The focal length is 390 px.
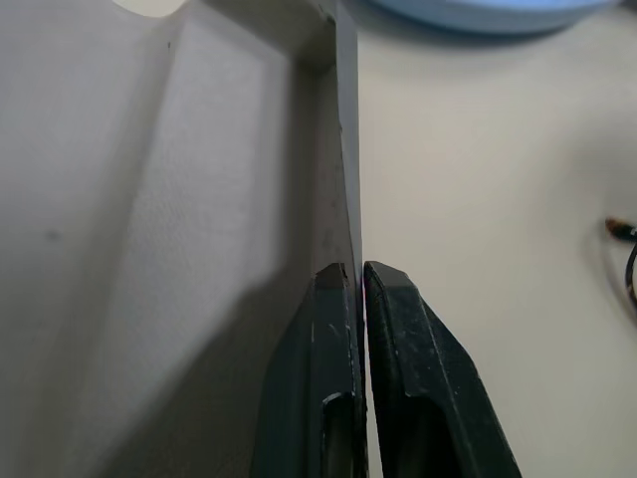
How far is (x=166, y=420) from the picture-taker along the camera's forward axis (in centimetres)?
7.8

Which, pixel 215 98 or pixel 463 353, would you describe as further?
pixel 215 98

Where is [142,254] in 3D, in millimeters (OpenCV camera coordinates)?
(-42, 4, 93)

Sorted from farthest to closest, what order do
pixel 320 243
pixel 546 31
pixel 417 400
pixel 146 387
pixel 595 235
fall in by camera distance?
pixel 546 31
pixel 595 235
pixel 320 243
pixel 146 387
pixel 417 400

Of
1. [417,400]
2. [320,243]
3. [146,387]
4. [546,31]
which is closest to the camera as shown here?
[417,400]

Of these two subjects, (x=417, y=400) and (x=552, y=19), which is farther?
(x=552, y=19)

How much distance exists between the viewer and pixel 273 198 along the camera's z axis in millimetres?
115

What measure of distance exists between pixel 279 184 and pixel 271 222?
0.044 ft

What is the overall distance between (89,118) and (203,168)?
0.04 meters

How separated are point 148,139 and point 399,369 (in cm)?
9.1

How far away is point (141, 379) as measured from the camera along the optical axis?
3.15 inches

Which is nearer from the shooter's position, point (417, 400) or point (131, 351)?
point (417, 400)

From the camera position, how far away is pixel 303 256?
109 millimetres

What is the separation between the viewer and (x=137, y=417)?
77 mm

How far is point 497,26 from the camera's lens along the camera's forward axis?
0.16m

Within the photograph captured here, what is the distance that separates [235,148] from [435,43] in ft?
0.36

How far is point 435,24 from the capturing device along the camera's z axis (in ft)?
0.53

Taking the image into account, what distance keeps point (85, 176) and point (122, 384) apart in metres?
0.06

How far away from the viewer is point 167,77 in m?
0.12

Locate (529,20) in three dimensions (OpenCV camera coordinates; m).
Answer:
(0.087, -0.091, 0.163)

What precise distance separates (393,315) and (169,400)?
0.159ft

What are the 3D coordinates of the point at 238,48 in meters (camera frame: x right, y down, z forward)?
(-0.027, -0.065, 0.132)

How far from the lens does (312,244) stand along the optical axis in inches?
4.38
